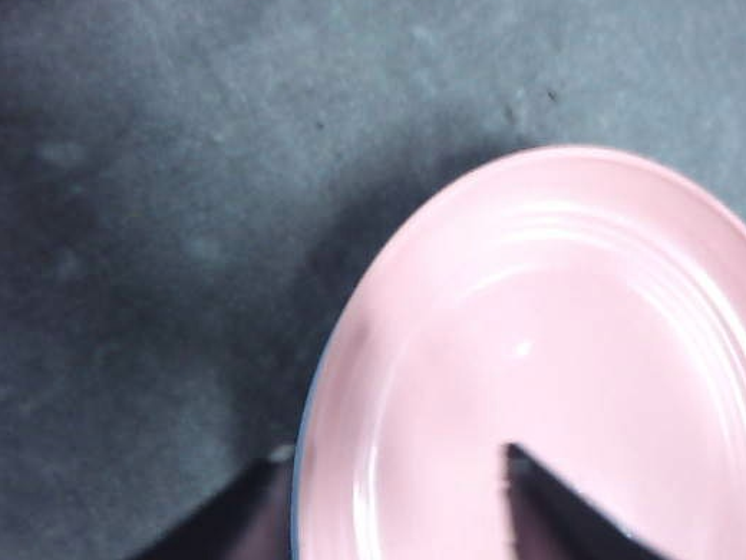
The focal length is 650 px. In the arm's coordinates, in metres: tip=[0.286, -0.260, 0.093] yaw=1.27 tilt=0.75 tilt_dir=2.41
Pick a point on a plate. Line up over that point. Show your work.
Plate: pixel (396, 454)
Going straight down, the gripper lands at: (333, 481)
Gap right in the picture ≈ 0.022 m
Gap up in the picture ≈ 0.009 m
Picture right, in the arm's axes = (cos(yaw), sin(yaw)) = (cos(1.27), sin(1.27)) = (0.296, 0.955)
Picture up, in the arm's axes = (-sin(yaw), cos(yaw)) = (-0.955, 0.296)
Move = gap right × picture right + gap up × picture up = 0.022 × (0.296, 0.955) + 0.009 × (-0.955, 0.296) = (-0.002, 0.024) m
Target = tip + move = (0.286, -0.260) + (-0.002, 0.024) = (0.284, -0.236) m
Distance to move = √((-0.002)² + 0.024²) = 0.024 m
Lined up before the move (within 0.02 m)? 0.024 ≥ 0.02, so no
